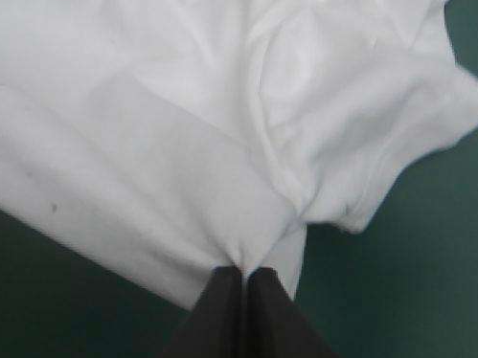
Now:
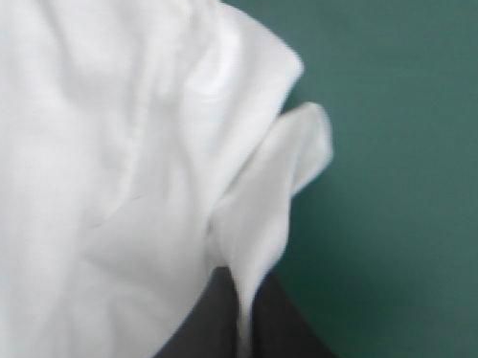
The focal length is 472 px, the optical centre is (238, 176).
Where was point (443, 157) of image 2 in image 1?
out of view
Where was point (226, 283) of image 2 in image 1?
on the gripper
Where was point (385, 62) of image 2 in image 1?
out of view
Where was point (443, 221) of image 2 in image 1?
out of view
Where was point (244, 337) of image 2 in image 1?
on the gripper
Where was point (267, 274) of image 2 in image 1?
on the gripper
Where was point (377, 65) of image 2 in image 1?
out of view
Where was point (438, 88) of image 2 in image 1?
out of view
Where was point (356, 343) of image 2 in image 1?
out of view
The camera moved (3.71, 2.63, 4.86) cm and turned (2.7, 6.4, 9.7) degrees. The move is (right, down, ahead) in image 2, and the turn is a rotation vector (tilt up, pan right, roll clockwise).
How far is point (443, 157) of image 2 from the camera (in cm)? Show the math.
Match in image 1: out of view, so can't triangulate
Estimated depth: about 18.3 cm
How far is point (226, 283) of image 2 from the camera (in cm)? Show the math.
Match in image 1: it moves with the camera, so can't triangulate
Estimated depth: about 10.7 cm
